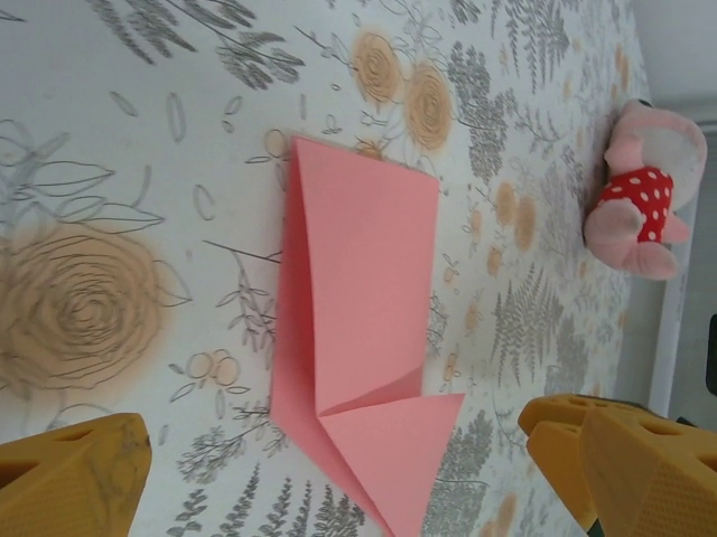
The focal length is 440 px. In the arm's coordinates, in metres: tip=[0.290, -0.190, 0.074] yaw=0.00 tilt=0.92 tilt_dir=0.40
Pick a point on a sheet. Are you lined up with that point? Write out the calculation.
Sheet: pixel (152, 112)
Spot straight below the gripper: (199, 366)
Gap right in the picture ≈ -0.010 m
Gap up in the picture ≈ 0.074 m
Picture right, in the arm's axes = (cos(yaw), sin(yaw)) = (cos(0.00), sin(0.00)) = (1.000, 0.000)
Picture up, in the arm's axes = (-sin(yaw), cos(yaw)) = (0.000, 1.000)
Move = gap right × picture right + gap up × picture up = -0.010 × (1.000, 0.000) + 0.074 × (0.000, 1.000) = (-0.010, 0.074) m
Target = tip + move = (0.290, -0.190) + (-0.010, 0.074) = (0.280, -0.116) m
Distance to move = √((-0.010)² + 0.074²) = 0.075 m
Lined up (within 0.02 m)? 0.075 ≥ 0.02, so no
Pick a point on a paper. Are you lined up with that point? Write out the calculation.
Paper: pixel (350, 405)
Spot straight below the gripper: (199, 366)
Gap right in the picture ≈ 0.060 m
Gap up in the picture ≈ -0.032 m
Picture right, in the arm's axes = (cos(yaw), sin(yaw)) = (cos(0.00), sin(0.00)) = (1.000, 0.000)
Picture up, in the arm's axes = (-sin(yaw), cos(yaw)) = (0.000, 1.000)
Move = gap right × picture right + gap up × picture up = 0.060 × (1.000, 0.000) + (-0.032) × (0.000, 1.000) = (0.060, -0.032) m
Target = tip + move = (0.290, -0.190) + (0.060, -0.032) = (0.350, -0.222) m
Distance to move = √(0.060² + (-0.032)²) = 0.068 m
Lined up (within 0.02 m)? 0.068 ≥ 0.02, so no
